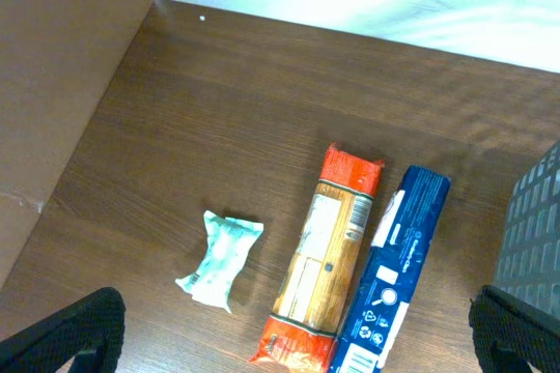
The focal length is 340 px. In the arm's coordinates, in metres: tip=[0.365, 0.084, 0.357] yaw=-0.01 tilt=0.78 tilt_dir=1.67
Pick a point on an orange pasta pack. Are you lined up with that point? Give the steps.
Orange pasta pack: at (324, 254)
Going straight down, the gripper lands at: (336, 299)
Gap right in the image ≈ -0.016 m
Gap up in the image ≈ 0.055 m
Image right, in the arm's axes = (cos(yaw), sin(yaw)) = (cos(-0.01), sin(-0.01)) = (1.000, -0.010)
Image up, in the arm's axes = (-sin(yaw), cos(yaw)) = (0.010, 1.000)
Move = gap right · image right + gap up · image up = -0.016 · (1.000, -0.010) + 0.055 · (0.010, 1.000) = (-0.015, 0.055) m
Goal = tip + move = (0.365, 0.084) + (-0.015, 0.055) = (0.350, 0.139) m
Distance to move = √((-0.015)² + 0.055²) = 0.057 m
Lined up (within 0.02 m)? 0.057 ≥ 0.02, so no
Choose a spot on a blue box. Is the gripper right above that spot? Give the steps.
Blue box: at (391, 275)
Going straight down, the gripper lands at: (336, 299)
Gap right in the image ≈ 0.063 m
Gap up in the image ≈ 0.027 m
Image right, in the arm's axes = (cos(yaw), sin(yaw)) = (cos(-0.01), sin(-0.01)) = (1.000, -0.010)
Image up, in the arm's axes = (-sin(yaw), cos(yaw)) = (0.010, 1.000)
Move = gap right · image right + gap up · image up = 0.063 · (1.000, -0.010) + 0.027 · (0.010, 1.000) = (0.063, 0.026) m
Goal = tip + move = (0.365, 0.084) + (0.063, 0.026) = (0.428, 0.110) m
Distance to move = √(0.063² + 0.026²) = 0.068 m
Lined up (within 0.02 m)? 0.068 ≥ 0.02, so no
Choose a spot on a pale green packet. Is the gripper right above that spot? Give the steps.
Pale green packet: at (221, 259)
Going straight down, the gripper lands at: (336, 299)
Gap right in the image ≈ -0.149 m
Gap up in the image ≈ 0.048 m
Image right, in the arm's axes = (cos(yaw), sin(yaw)) = (cos(-0.01), sin(-0.01)) = (1.000, -0.010)
Image up, in the arm's axes = (-sin(yaw), cos(yaw)) = (0.010, 1.000)
Move = gap right · image right + gap up · image up = -0.149 · (1.000, -0.010) + 0.048 · (0.010, 1.000) = (-0.149, 0.049) m
Goal = tip + move = (0.365, 0.084) + (-0.149, 0.049) = (0.216, 0.133) m
Distance to move = √((-0.149)² + 0.049²) = 0.157 m
Lined up (within 0.02 m)? 0.157 ≥ 0.02, so no
